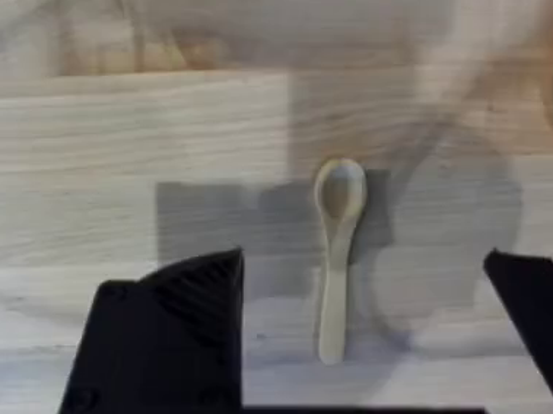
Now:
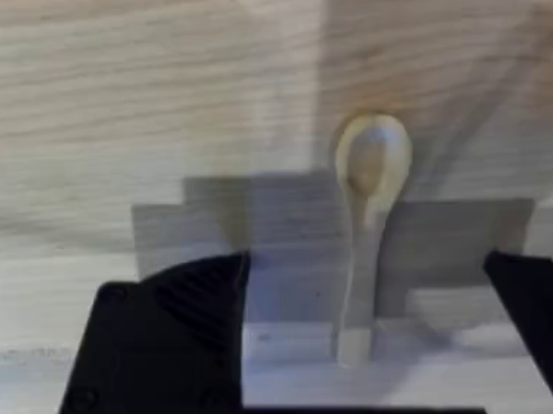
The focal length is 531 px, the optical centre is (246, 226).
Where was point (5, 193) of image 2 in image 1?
[75, 211]
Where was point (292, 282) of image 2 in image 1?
[283, 288]
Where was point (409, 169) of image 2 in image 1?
[366, 200]
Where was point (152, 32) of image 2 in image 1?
[191, 100]
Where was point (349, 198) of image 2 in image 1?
[325, 221]
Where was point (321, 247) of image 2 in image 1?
[305, 259]
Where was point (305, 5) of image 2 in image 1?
[292, 85]
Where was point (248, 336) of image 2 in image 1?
[246, 335]
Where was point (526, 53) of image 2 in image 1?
[439, 120]
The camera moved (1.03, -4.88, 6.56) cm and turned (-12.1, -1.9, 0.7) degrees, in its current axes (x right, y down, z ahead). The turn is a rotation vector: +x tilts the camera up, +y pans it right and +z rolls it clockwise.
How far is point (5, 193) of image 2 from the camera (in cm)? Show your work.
Match in image 1: (75, 211)
Lens distortion: small
Without the rotation = (75, 211) rotated by (12.1, 1.9, -0.7) degrees = (89, 99)
Disparity in y = 99 − 193 = -94 px
Pixels from centre = 99 − 226 = -127 px
Depth = (focal length × move down − pixels from centre × move ahead) / disparity = (531 × (-4.88) − (-127) × 6.56) / (-94) = (-2591.28 − (-833.12)) / (-94) = -1758.16 / (-94) = 18.7 cm
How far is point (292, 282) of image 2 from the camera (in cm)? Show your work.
Match in image 1: (283, 288)
Lens distortion: small
Without the rotation = (283, 288) rotated by (12.1, 1.9, -0.7) degrees = (301, 175)
Disparity in y = 175 − 282 = -107 px
Pixels from centre = 175 − 226 = -51 px
Depth = (focal length × move down − pixels from centre × move ahead) / disparity = (531 × (-4.88) − (-51) × 6.56) / (-107) = (-2591.28 − (-334.56)) / (-107) = -2256.72 / (-107) = 21.1 cm
